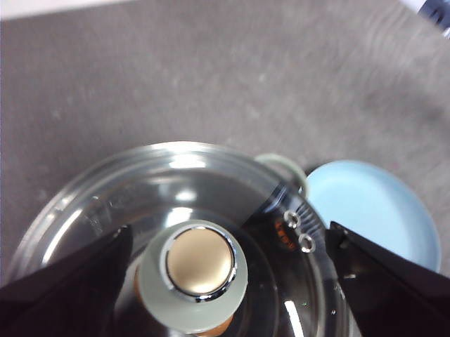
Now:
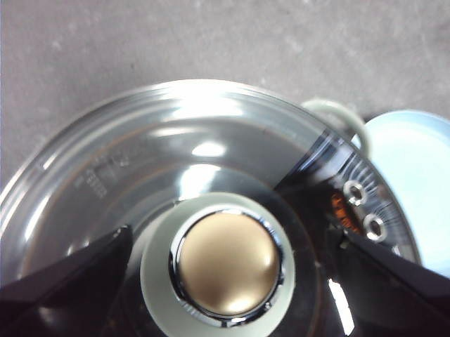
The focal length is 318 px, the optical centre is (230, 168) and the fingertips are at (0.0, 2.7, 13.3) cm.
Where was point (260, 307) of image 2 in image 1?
[220, 289]
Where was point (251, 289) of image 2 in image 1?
[214, 277]
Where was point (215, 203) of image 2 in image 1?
[191, 223]
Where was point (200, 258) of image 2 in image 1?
[182, 258]
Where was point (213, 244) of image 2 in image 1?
[189, 249]
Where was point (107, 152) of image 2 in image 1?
[107, 197]
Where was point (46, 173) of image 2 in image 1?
[62, 213]
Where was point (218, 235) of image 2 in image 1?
[192, 243]
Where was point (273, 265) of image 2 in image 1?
[229, 262]
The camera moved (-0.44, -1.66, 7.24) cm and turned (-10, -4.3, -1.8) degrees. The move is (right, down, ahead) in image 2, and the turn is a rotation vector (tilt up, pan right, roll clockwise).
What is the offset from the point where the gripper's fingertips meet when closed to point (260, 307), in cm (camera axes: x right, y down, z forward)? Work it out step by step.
Match in image 1: (220, 289)
Lens distortion: small
Without the rotation = (220, 289) rotated by (10, 4.3, 1.8) degrees = (241, 229)
Shift in y = 229 - 307 = -78 px
Pixels from centre = 229 - 168 = 61 px
Depth = (focal length * move down - pixels from centre * move ahead) / shift = (318 * (-1.66) - 61 * 7.24) / (-78) = (-527.88 - 441.64) / (-78) = -969.52 / (-78) = 12.4 cm
Right of the camera = (x - centre x) * depth / focal length = (260 - 230) * 12.4 / 318 = 1.2 cm
Down from the camera = (y - centre y) * depth / focal length = (307 - 168) * 12.4 / 318 = 5.4 cm
Offset = (right, down, depth) - fingertips = (1.2, 5.4, 12.4) - (0.0, 2.7, 13.3) = (1.2, 2.7, -0.9) cm
Would the fingertips close on that exact spot? no
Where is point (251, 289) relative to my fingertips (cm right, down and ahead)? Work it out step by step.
Match in image 1: (214, 277)
Lens distortion: small
Without the rotation = (214, 277) rotated by (10, 4.3, 1.8) degrees = (236, 218)
Shift in y = 218 - 289 = -71 px
Pixels from centre = 218 - 168 = 50 px
Depth = (focal length * move down - pixels from centre * move ahead) / shift = (318 * (-1.66) - 50 * 7.24) / (-71) = (-527.88 - 362) / (-71) = -889.88 / (-71) = 12.5 cm
Right of the camera = (x - centre x) * depth / focal length = (251 - 230) * 12.5 / 318 = 0.8 cm
Down from the camera = (y - centre y) * depth / focal length = (289 - 168) * 12.5 / 318 = 4.8 cm
Offset = (right, down, depth) - fingertips = (0.8, 4.8, 12.5) - (0.0, 2.7, 13.3) = (0.8, 2.1, -0.8) cm
Would the fingertips close on that exact spot? maybe
